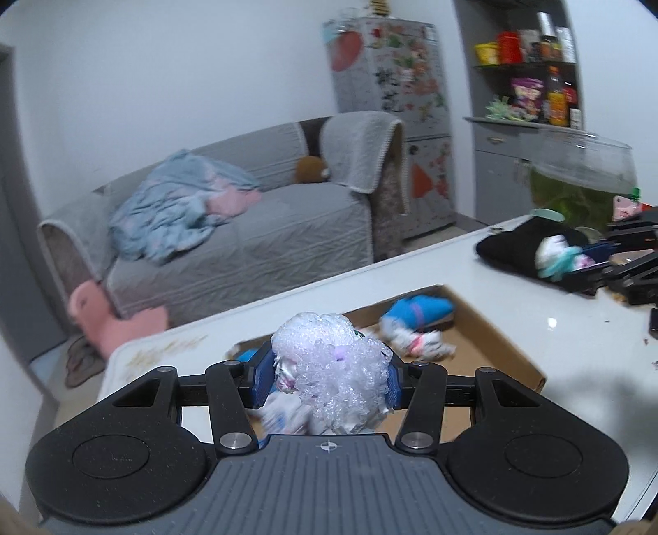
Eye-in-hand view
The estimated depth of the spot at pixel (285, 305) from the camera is 22.0 inches.
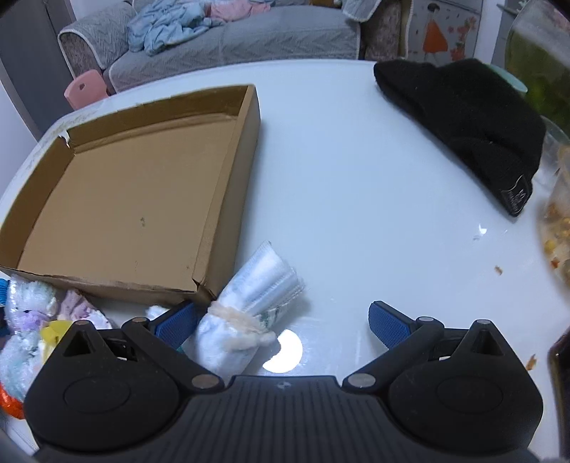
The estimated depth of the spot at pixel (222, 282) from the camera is 6.1 inches.
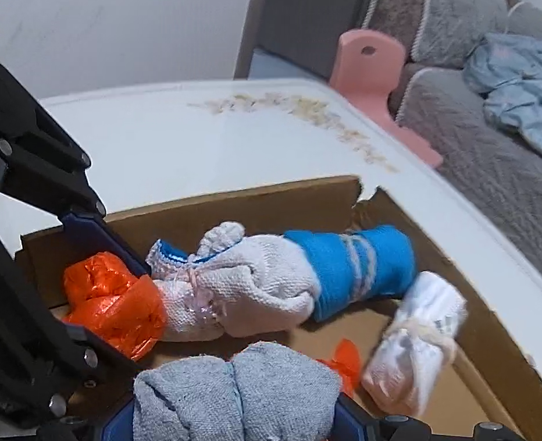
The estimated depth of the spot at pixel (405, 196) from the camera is 16.2 inches.
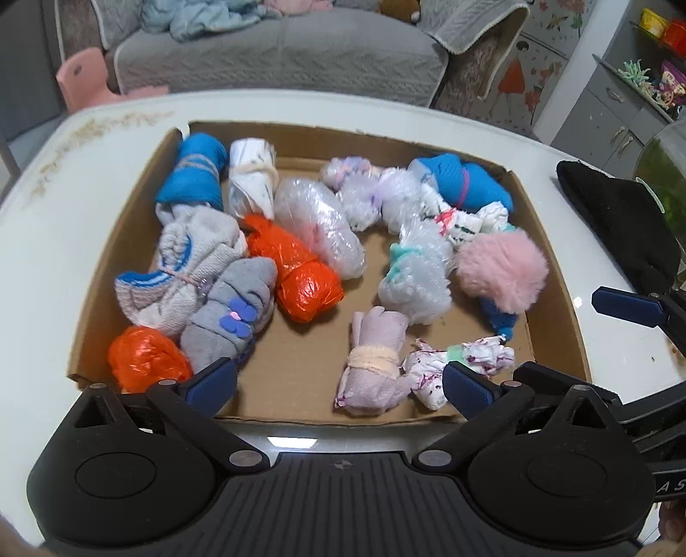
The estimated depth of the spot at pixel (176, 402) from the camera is 3.3 inches.
